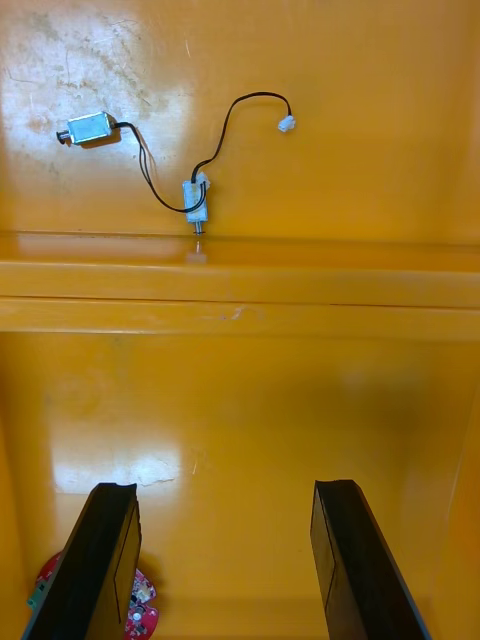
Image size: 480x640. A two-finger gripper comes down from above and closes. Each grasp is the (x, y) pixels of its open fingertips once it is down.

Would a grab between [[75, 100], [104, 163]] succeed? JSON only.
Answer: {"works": true}

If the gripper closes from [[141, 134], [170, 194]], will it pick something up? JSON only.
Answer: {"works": false, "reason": "misses"}

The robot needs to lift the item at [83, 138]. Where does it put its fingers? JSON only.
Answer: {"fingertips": [[80, 95], [93, 165]]}

